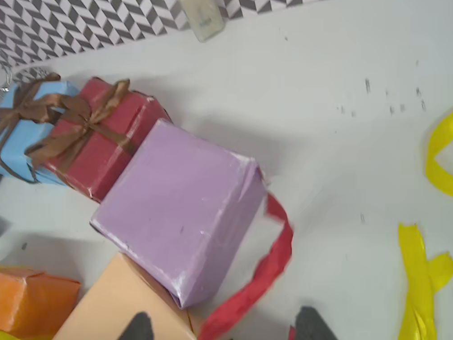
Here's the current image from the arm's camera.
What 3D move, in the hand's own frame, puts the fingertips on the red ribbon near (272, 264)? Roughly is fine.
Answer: right by 7 centimetres / down by 15 centimetres / forward by 17 centimetres
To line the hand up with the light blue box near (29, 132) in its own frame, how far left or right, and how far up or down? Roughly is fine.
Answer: left by 24 centimetres / down by 7 centimetres
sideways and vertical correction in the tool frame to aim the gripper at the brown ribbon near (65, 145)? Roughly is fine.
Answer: left by 18 centimetres / down by 7 centimetres
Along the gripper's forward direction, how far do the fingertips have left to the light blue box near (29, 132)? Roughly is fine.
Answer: 32 centimetres
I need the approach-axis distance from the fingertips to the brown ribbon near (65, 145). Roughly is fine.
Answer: 27 centimetres
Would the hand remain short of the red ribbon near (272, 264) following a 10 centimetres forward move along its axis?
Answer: yes
